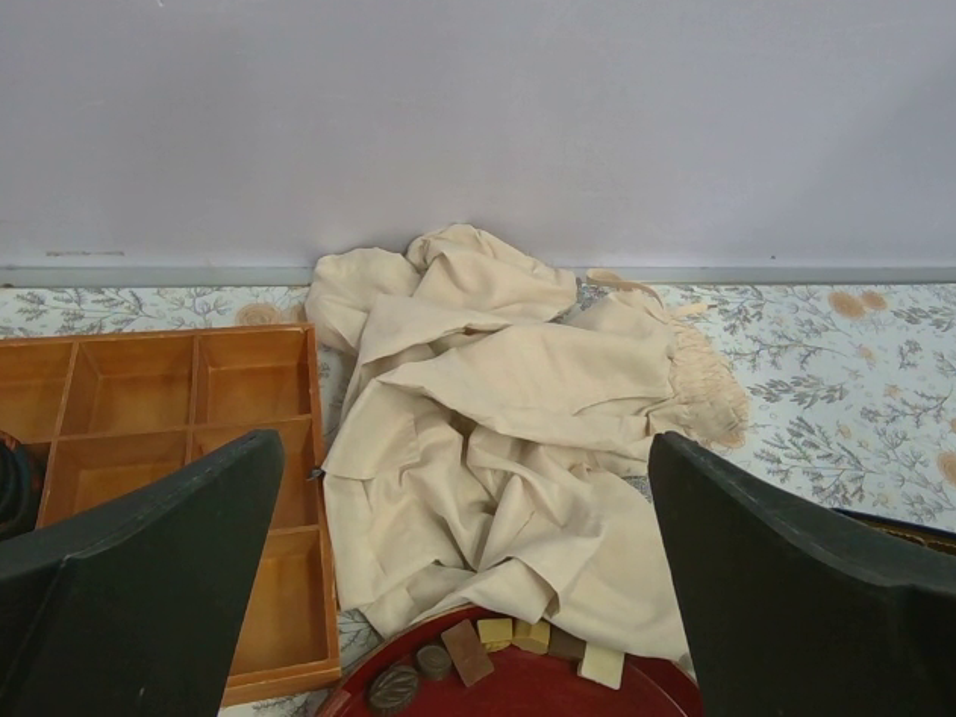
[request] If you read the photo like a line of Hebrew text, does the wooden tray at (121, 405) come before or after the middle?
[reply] after
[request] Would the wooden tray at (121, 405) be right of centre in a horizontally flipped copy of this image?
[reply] yes
